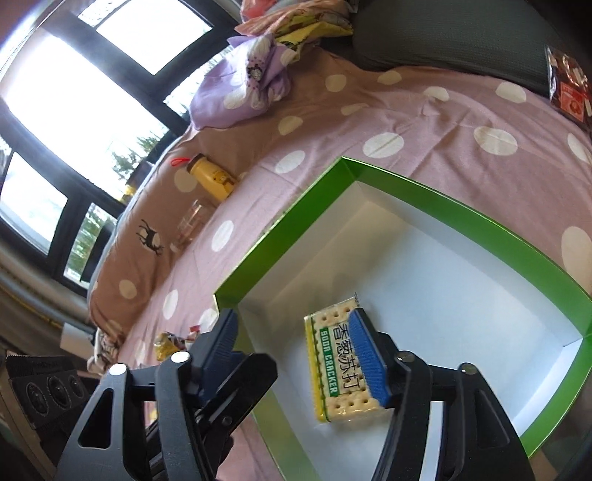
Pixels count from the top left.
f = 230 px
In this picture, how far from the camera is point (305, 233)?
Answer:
245 mm
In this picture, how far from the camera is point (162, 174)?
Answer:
538 mm
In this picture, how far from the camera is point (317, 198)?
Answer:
230 mm
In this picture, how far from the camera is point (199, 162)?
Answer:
508 mm
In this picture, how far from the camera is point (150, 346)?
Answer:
439 mm
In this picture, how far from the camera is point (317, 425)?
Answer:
164 mm
